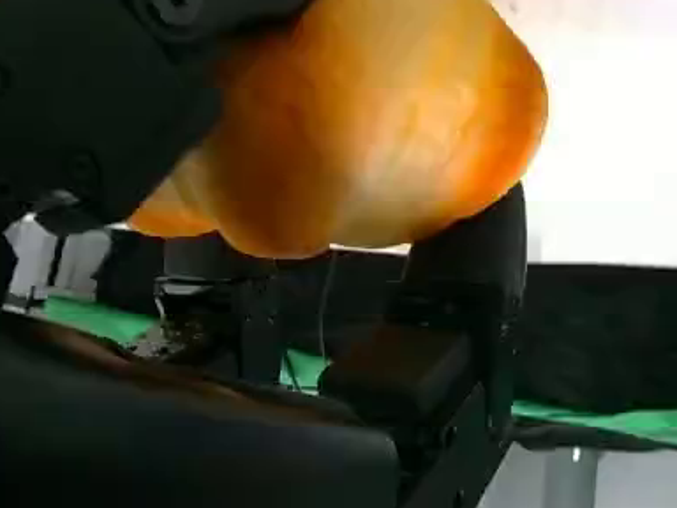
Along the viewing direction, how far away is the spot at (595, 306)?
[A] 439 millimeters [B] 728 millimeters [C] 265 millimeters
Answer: B
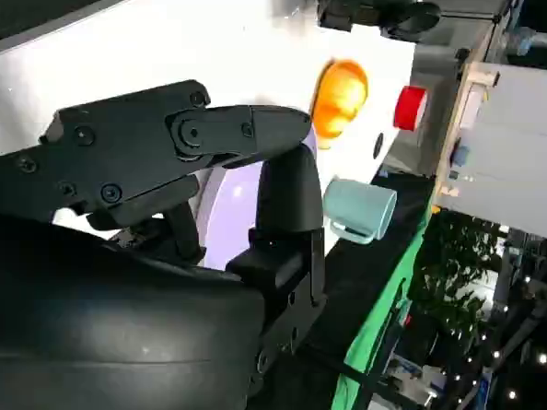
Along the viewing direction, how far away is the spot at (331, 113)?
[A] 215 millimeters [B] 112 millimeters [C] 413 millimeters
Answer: C
